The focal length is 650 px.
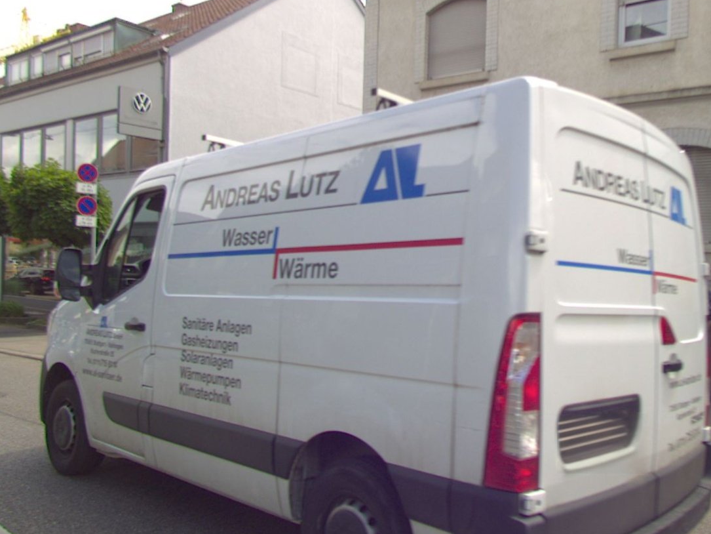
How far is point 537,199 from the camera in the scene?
2.24 m

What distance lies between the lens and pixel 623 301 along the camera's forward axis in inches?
76.3

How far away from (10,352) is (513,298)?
1279 centimetres

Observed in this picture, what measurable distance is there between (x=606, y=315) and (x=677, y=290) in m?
0.22

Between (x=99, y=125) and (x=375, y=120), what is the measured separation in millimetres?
20002

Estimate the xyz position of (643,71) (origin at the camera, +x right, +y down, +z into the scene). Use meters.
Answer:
(0.93, -0.61, 2.02)

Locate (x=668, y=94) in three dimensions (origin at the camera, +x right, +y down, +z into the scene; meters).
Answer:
(0.96, -0.51, 1.90)

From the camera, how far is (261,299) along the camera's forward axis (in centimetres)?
334

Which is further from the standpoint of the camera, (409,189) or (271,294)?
(271,294)

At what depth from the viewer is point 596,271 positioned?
203cm

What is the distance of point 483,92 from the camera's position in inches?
99.2

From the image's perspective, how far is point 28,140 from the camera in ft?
90.6

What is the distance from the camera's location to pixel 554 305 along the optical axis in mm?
2119

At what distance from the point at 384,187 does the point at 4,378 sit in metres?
8.53

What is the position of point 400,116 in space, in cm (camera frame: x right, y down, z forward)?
(20, -63, 283)

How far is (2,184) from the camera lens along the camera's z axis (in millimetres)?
19339

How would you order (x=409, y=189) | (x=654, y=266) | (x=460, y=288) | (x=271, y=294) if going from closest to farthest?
(x=654, y=266), (x=460, y=288), (x=409, y=189), (x=271, y=294)

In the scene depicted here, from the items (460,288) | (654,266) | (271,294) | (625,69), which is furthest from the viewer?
(271,294)

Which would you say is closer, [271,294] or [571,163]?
[571,163]

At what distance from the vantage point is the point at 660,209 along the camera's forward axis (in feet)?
6.33

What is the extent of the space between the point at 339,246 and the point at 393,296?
1.63 feet

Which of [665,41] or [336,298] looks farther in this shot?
[336,298]

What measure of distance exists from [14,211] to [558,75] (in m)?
20.0
